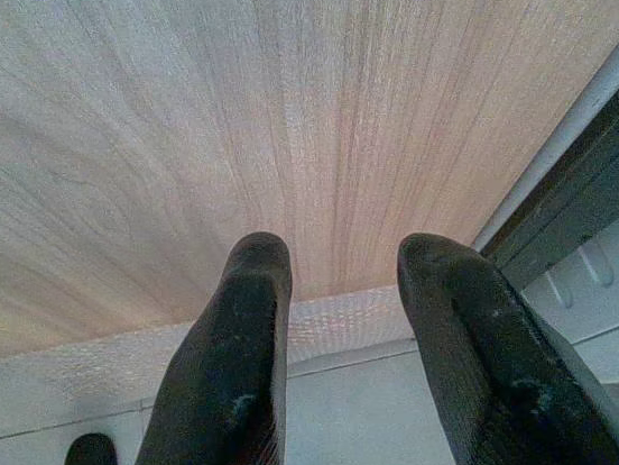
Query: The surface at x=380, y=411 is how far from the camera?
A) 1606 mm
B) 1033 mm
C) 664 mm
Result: C
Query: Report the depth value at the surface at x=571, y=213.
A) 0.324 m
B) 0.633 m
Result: A
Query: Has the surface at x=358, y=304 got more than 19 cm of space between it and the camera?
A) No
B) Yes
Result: B
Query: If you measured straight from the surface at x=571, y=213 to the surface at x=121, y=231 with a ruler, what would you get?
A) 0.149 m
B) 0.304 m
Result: B
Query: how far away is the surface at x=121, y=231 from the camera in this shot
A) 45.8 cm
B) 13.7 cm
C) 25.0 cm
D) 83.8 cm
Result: C
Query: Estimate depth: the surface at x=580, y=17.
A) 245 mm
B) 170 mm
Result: B
